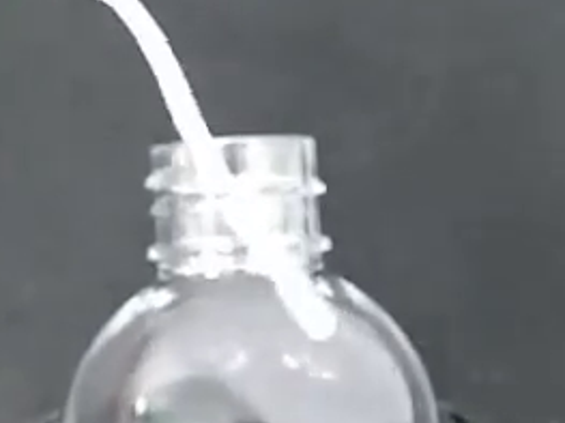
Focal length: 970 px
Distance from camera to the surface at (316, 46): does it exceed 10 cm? Yep
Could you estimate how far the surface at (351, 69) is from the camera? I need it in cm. 18.6 cm
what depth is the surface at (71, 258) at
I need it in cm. 17.5 cm
